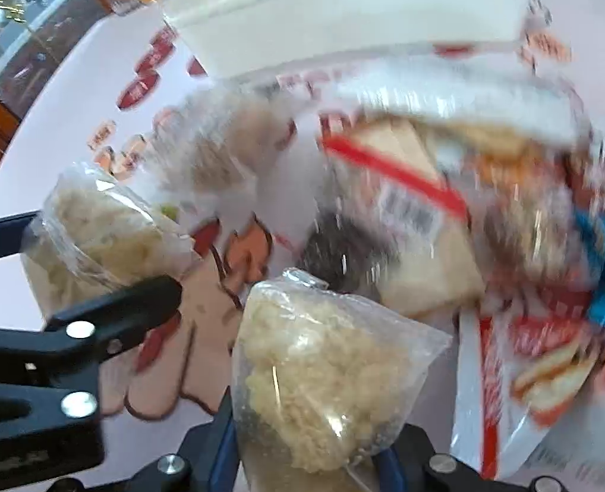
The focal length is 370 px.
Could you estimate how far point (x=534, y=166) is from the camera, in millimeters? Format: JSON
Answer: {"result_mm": 180}
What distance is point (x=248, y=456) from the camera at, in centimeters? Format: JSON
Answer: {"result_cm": 9.2}
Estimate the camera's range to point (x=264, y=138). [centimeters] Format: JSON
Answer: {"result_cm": 23.2}
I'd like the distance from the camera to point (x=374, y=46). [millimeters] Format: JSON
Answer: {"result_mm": 275}
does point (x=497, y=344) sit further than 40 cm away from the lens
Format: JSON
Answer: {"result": false}
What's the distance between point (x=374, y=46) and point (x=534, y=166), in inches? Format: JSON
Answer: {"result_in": 6.8}
